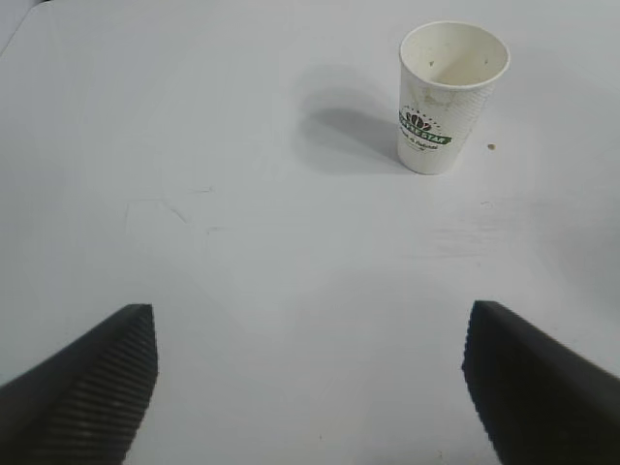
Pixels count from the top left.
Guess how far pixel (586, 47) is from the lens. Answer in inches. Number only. 23.4
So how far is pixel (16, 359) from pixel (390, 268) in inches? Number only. 11.9
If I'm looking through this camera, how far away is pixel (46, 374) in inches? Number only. 3.4
